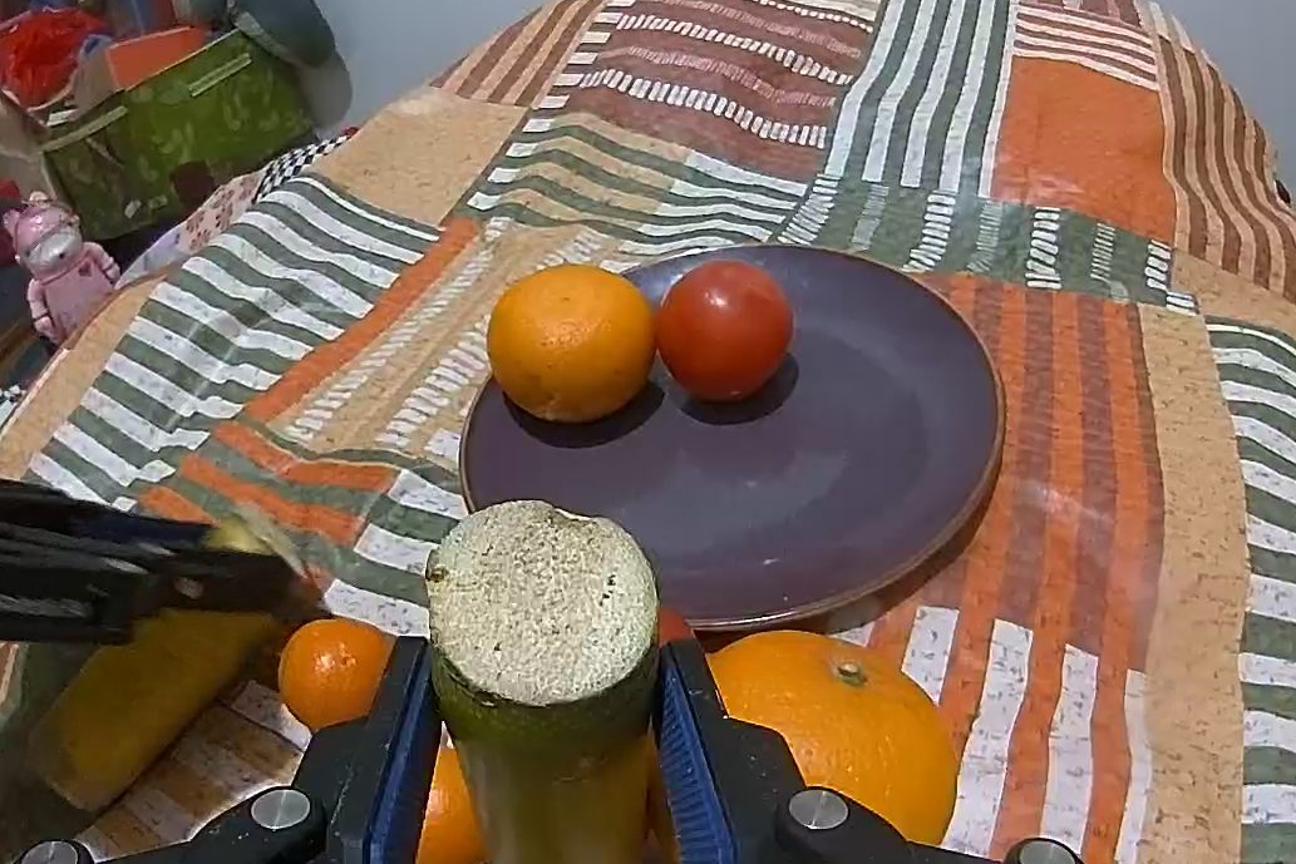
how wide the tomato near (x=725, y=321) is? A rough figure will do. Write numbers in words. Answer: Five centimetres
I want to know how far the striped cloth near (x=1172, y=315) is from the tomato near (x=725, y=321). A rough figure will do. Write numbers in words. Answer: Twenty-one centimetres
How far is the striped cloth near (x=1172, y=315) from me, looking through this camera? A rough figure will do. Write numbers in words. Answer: Twenty-five centimetres
